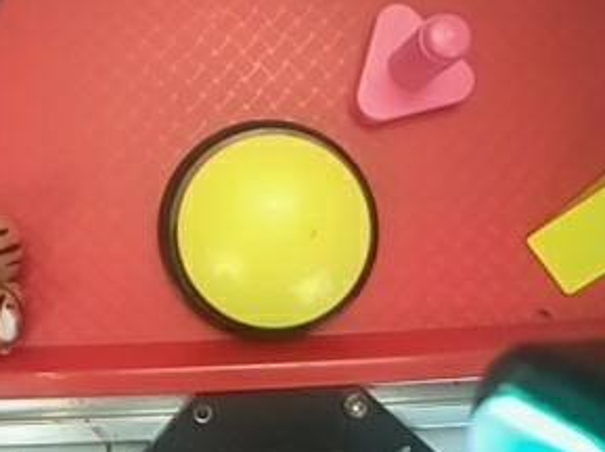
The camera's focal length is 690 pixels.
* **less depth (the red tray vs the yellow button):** The yellow button.
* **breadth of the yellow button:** 8 cm.
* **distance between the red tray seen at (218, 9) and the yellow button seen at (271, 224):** 10 cm.
